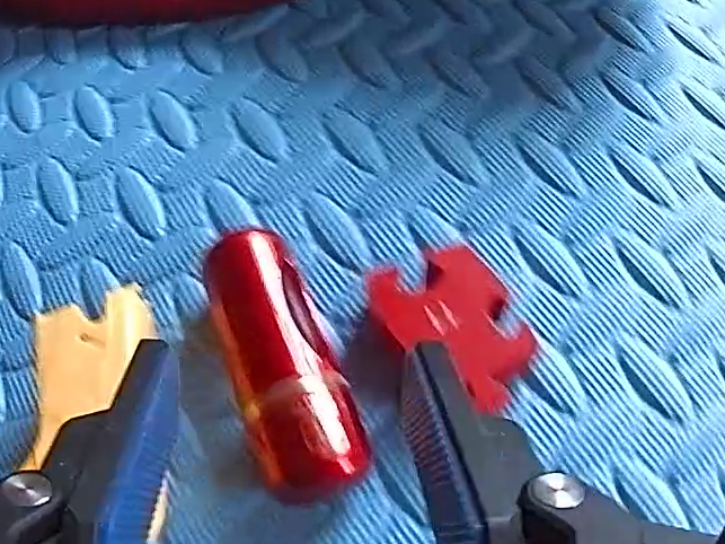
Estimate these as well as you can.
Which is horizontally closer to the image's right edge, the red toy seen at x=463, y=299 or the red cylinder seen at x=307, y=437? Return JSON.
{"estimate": "the red toy"}
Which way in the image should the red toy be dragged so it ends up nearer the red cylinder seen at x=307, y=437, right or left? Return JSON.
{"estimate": "left"}
